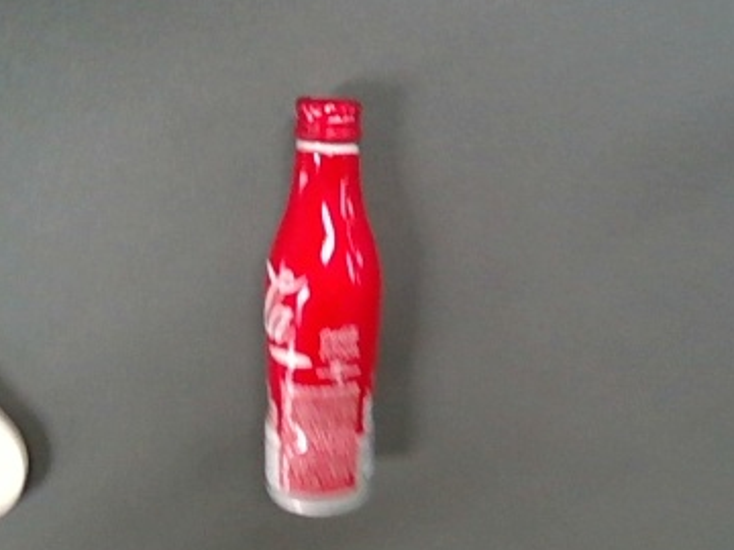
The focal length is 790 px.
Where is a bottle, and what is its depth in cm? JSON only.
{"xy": [321, 269], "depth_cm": 32.9}
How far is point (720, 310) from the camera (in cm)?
37.9
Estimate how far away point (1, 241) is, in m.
0.36
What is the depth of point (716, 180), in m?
0.36
